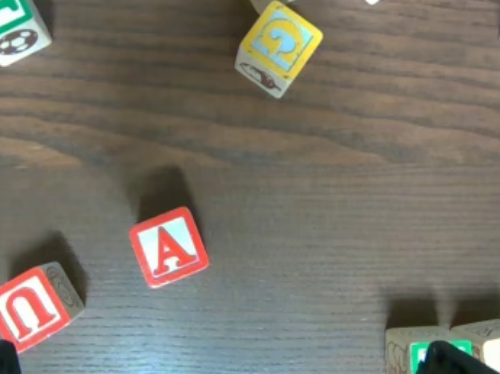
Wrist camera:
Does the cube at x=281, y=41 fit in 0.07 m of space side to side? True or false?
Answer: true
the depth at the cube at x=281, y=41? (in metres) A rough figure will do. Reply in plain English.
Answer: The cube at x=281, y=41 sits about 0.22 m away.
